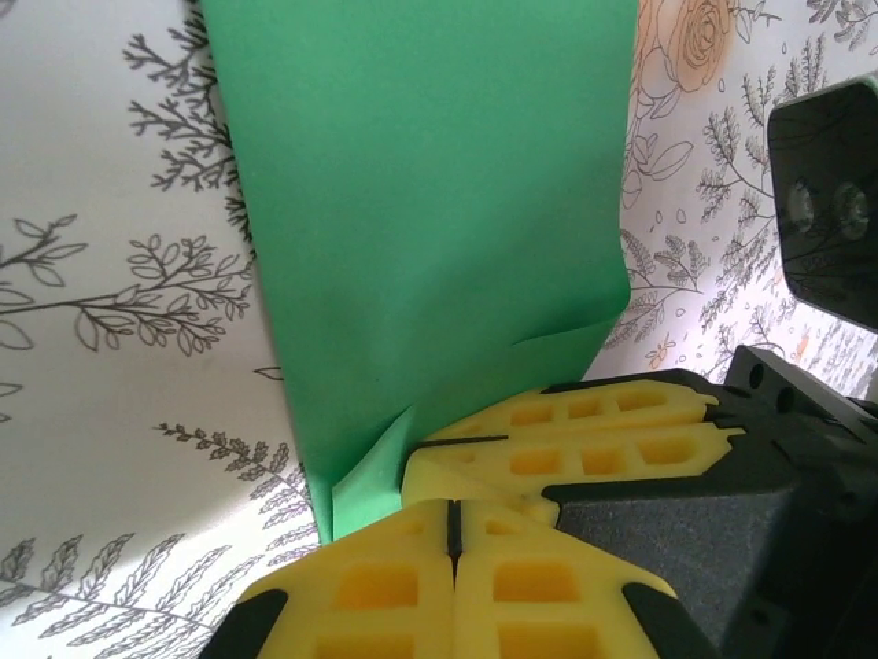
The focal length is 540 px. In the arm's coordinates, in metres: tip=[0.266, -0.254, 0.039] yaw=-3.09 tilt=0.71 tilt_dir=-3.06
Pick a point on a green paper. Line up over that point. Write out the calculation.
Green paper: at (425, 206)
Where the gripper would land: (378, 462)
Gap right in the picture ≈ 0.015 m
Gap up in the picture ≈ 0.050 m
Picture right, in the arm's axes = (cos(yaw), sin(yaw)) = (cos(-3.09), sin(-3.09)) = (-0.999, -0.052)
Picture up, in the arm's axes = (-sin(yaw), cos(yaw)) = (0.052, -0.999)
Move = gap right × picture right + gap up × picture up = 0.015 × (-0.999, -0.052) + 0.050 × (0.052, -0.999) = (-0.012, -0.051) m
Goal = tip + move = (0.266, -0.254) + (-0.012, -0.051) = (0.254, -0.305) m
Length of the move = √((-0.012)² + (-0.051)²) = 0.052 m
Lined up to begin with (within 0.02 m)? 0.052 ≥ 0.02, so no
